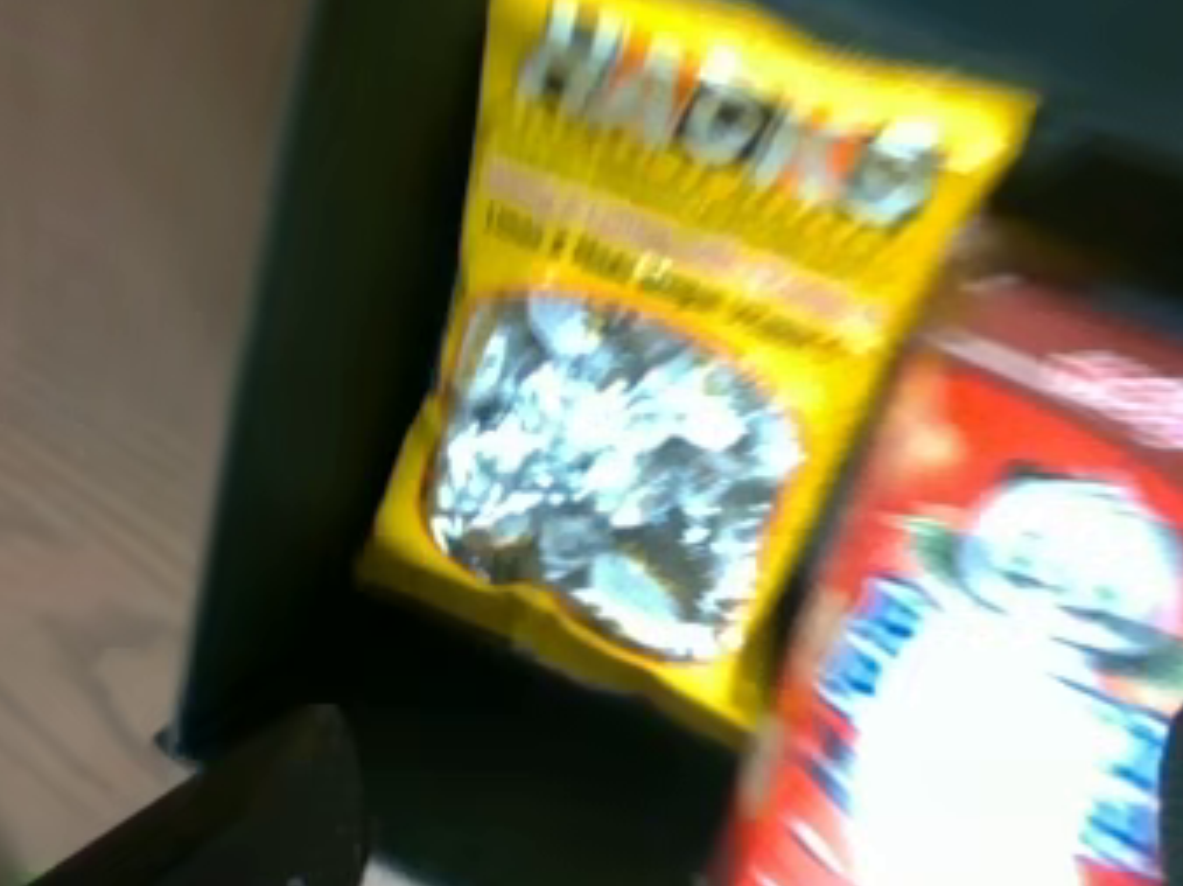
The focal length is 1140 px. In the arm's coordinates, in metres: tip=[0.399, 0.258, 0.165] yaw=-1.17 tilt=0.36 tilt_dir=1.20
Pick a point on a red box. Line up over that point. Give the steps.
Red box: at (1072, 667)
Where the gripper would land: (900, 487)
Offset right in the picture ≈ 0.028 m
Offset up in the picture ≈ -0.025 m
Picture right, in the arm's axes = (cos(yaw), sin(yaw)) = (cos(-1.17), sin(-1.17)) = (0.390, -0.921)
Picture up, in the arm's axes = (-sin(yaw), cos(yaw)) = (0.921, 0.390)
Move = offset right × picture right + offset up × picture up = 0.028 × (0.390, -0.921) + (-0.025) × (0.921, 0.390) = (-0.012, -0.036) m
Goal = tip + move = (0.399, 0.258) + (-0.012, -0.036) = (0.387, 0.222) m
Distance to move = √((-0.012)² + (-0.036)²) = 0.038 m
Lined up to begin with (within 0.02 m)? 0.038 ≥ 0.02, so no
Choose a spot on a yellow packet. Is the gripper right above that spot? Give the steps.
Yellow packet: at (652, 309)
Where the gripper would land: (900, 487)
Offset right in the picture ≈ -0.058 m
Offset up in the picture ≈ 0.022 m
Picture right, in the arm's axes = (cos(yaw), sin(yaw)) = (cos(-1.17), sin(-1.17)) = (0.390, -0.921)
Picture up, in the arm's axes = (-sin(yaw), cos(yaw)) = (0.921, 0.390)
Move = offset right × picture right + offset up × picture up = -0.058 × (0.390, -0.921) + 0.022 × (0.921, 0.390) = (-0.002, 0.062) m
Goal = tip + move = (0.399, 0.258) + (-0.002, 0.062) = (0.397, 0.320) m
Distance to move = √((-0.002)² + 0.062²) = 0.062 m
Lined up (within 0.02 m)? 0.062 ≥ 0.02, so no
